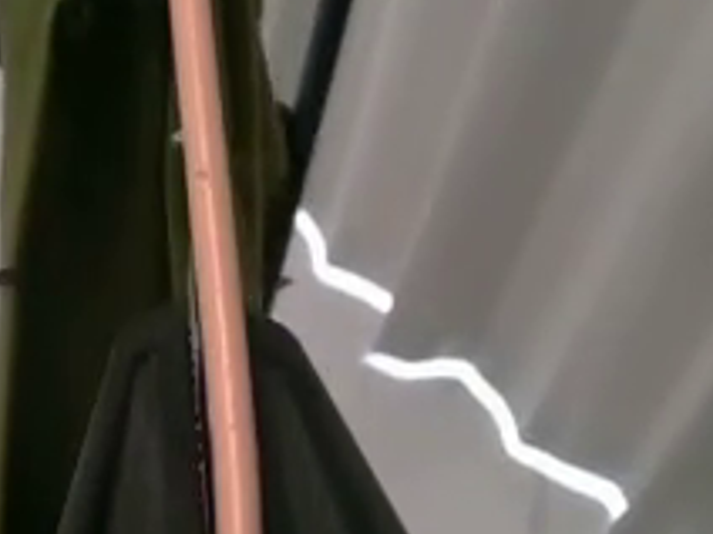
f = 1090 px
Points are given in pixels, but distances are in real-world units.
Question: Judging from the image, how far is point (374, 381) from point (563, 159)? No need to be exact. Tell me briefly.
Answer: Somewhere around 0.4 m.

Question: distance camera point (563, 159)
No need to be exact. Tell me briefly.
Answer: Approximately 1.4 m.

Question: How far back from the lens is point (681, 414)? No need to be exact. Tell me briefly.
Answer: 1.4 m or so.

Question: Work out how far point (374, 381) is from the camera's viewpoint. No need to be exact. Tell me briefly.
Answer: Roughly 1.6 m.

Question: How far is it from point (681, 414) over to point (559, 525)? No need to be exact. Answer in a sentence.
Answer: That's roughly 0.2 m.

Question: Quick one: depth of point (448, 277)? No need to be exact. Tell me briefly.
Answer: Roughly 1.6 m from the viewpoint.

Question: Find the distance between point (590, 125) and the camera. No need to be exact. Tell me briefly.
Answer: Around 1.4 m.

